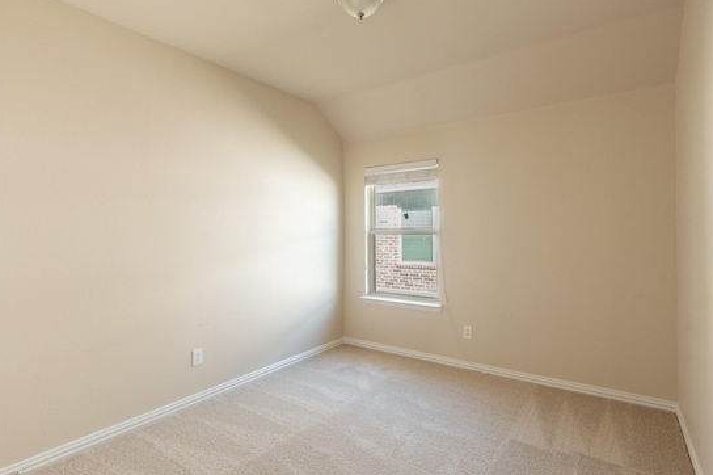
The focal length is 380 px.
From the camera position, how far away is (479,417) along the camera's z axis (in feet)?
8.76

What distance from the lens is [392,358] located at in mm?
3885

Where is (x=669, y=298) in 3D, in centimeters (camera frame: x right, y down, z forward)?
(221, 43, 279)

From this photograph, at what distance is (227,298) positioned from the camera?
3066mm

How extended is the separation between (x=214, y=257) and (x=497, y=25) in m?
2.60

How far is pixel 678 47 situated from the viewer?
100 inches

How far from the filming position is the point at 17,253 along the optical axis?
1.98m

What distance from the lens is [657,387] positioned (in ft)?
9.26

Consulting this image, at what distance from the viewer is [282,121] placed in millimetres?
3603

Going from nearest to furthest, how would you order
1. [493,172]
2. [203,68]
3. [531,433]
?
[531,433] < [203,68] < [493,172]

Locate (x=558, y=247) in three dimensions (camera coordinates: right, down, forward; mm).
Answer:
(1659, 78, 3200)

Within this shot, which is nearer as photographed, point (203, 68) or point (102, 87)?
point (102, 87)

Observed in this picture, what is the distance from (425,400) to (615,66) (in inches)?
110

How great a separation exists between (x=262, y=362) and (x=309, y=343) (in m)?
0.64

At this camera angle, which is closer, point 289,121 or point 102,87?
point 102,87

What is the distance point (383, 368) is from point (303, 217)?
1.65 m

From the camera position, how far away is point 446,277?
376 centimetres

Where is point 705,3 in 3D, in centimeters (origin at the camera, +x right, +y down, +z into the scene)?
(161, -108, 181)

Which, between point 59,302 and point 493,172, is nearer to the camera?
point 59,302

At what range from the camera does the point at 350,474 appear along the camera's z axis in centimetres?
203

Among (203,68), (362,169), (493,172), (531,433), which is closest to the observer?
(531,433)

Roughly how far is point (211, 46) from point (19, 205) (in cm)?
162

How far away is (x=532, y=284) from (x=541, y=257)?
9.3 inches
